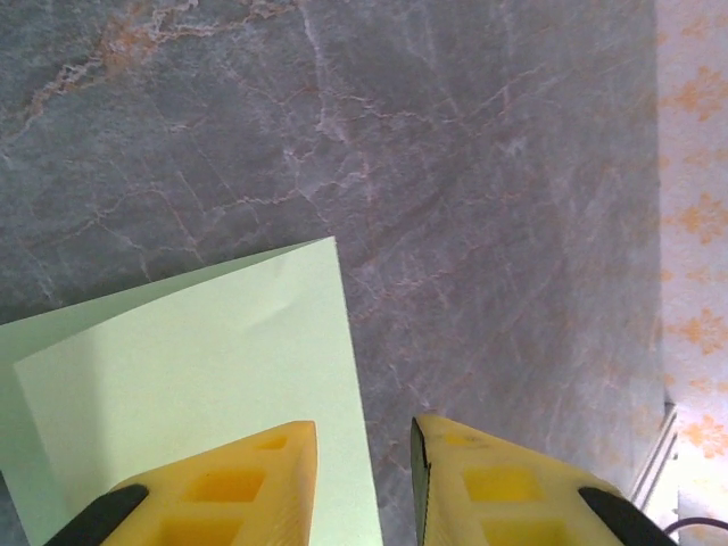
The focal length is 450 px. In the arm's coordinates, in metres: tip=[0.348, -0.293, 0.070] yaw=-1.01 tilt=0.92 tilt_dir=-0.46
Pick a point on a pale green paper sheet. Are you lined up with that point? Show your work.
Pale green paper sheet: at (173, 369)
Going straight down, the gripper lands at: (233, 394)
Error right in the image ≈ -0.018 m
Error up in the image ≈ 0.011 m
Image right, in the arm's axes = (cos(yaw), sin(yaw)) = (cos(-1.01), sin(-1.01)) = (0.532, -0.847)
Image up, in the arm's axes = (-sin(yaw), cos(yaw)) = (0.847, 0.532)
Move = error right × image right + error up × image up = -0.018 × (0.532, -0.847) + 0.011 × (0.847, 0.532) = (0.000, 0.021) m
Target = tip + move = (0.348, -0.293) + (0.000, 0.021) = (0.348, -0.272) m
Length of the move = √(0.000² + 0.021²) = 0.021 m
Lined up (within 0.02 m)? 0.021 ≥ 0.02, so no
